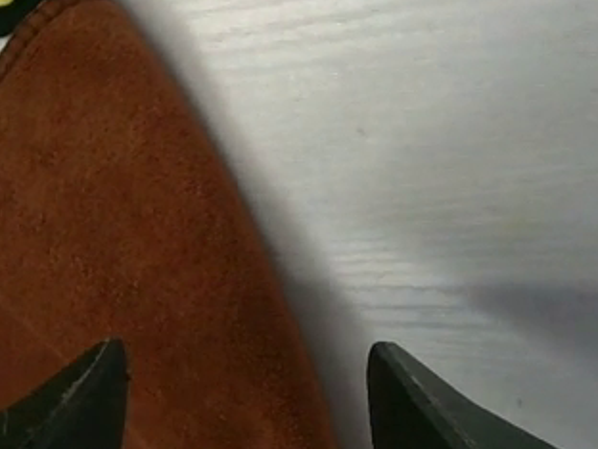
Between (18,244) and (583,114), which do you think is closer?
(583,114)

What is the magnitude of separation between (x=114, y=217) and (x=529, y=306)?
10.2 centimetres

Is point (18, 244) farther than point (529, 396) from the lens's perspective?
Yes

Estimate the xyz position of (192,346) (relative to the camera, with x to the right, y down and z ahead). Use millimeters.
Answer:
(-27, 30, 186)

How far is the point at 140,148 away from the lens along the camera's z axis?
186 millimetres

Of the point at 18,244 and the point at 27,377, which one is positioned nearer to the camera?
the point at 18,244

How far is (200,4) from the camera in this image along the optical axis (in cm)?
18.4

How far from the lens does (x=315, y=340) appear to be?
190mm

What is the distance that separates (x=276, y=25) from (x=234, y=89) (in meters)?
0.02

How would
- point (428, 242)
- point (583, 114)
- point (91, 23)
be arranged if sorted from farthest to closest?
point (91, 23)
point (428, 242)
point (583, 114)

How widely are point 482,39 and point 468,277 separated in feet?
0.16

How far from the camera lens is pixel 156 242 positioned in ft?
0.61

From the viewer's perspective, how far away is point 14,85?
0.641 ft

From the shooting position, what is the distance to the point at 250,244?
184 millimetres

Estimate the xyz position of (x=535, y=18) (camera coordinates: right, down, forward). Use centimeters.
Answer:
(4.3, -3.8, 14.4)

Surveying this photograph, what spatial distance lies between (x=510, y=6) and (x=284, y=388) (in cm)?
9.7

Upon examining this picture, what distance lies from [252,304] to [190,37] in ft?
0.22

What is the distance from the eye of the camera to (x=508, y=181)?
0.15 metres

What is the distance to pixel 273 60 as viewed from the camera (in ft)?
0.58

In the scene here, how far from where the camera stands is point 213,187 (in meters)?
0.18

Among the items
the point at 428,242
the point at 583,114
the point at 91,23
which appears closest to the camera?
the point at 583,114

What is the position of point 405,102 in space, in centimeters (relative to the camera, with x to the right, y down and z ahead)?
(2.2, -2.5, 16.2)

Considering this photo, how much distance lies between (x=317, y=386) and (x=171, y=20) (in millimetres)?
98
